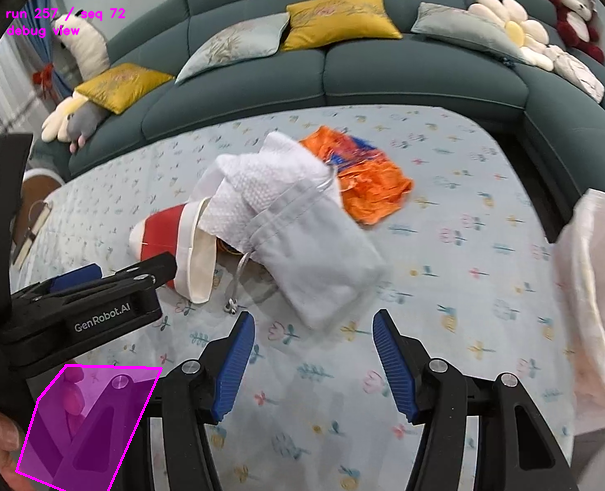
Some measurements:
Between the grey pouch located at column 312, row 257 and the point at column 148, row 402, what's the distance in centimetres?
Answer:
about 13.3 cm
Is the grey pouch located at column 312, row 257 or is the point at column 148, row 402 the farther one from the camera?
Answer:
the grey pouch located at column 312, row 257
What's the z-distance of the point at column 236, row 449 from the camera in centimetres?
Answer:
about 13.4 cm
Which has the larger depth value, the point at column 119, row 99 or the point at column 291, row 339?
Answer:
the point at column 119, row 99
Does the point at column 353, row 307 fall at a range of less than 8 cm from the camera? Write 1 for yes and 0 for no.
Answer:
0
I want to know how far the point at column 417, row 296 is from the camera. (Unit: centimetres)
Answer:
about 17.3 cm
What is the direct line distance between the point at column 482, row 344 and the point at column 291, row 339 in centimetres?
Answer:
about 14.1 cm
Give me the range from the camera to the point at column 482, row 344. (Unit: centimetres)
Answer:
about 14.1 cm
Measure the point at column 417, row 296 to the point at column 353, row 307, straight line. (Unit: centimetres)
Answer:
about 4.9 cm
